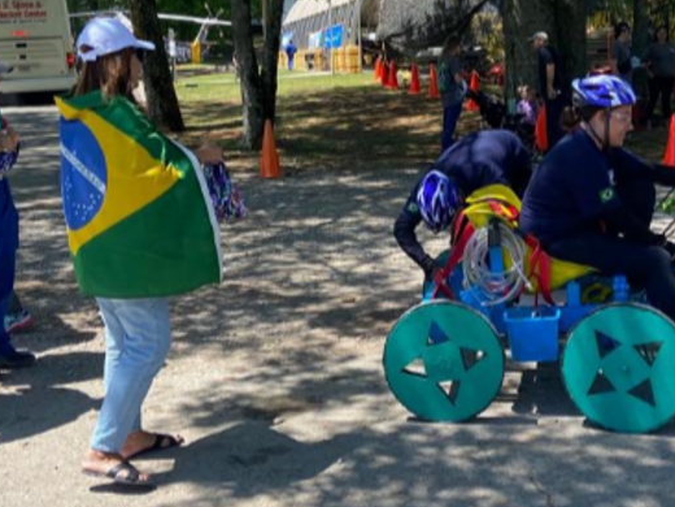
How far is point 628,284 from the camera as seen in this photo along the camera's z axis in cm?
535

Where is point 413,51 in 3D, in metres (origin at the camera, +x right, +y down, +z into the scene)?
(2.09, -5.55, 32.23)

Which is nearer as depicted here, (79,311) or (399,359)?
(399,359)

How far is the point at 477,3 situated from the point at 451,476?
26201 millimetres

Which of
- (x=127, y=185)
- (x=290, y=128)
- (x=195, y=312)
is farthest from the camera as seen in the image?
(x=290, y=128)

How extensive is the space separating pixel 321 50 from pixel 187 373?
33.8m

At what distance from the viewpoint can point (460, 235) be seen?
18.3ft

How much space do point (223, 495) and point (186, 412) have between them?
109 centimetres

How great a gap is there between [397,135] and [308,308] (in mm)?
10476

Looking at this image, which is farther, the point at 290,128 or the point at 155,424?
the point at 290,128

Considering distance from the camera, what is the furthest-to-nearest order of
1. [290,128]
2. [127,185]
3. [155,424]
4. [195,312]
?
[290,128] → [195,312] → [155,424] → [127,185]

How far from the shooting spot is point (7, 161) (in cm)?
640

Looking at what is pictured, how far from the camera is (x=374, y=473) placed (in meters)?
4.92

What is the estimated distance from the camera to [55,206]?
39.6ft

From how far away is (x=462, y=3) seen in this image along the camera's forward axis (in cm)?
3041

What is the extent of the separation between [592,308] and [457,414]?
80 centimetres

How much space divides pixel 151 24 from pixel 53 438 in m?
12.3

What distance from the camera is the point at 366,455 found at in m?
5.12

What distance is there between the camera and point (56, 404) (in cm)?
595

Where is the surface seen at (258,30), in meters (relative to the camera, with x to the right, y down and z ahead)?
(-3.41, -9.71, 51.43)

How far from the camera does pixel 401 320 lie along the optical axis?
538 cm

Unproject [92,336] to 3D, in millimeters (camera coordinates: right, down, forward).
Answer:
(-1472, 496, 7199)
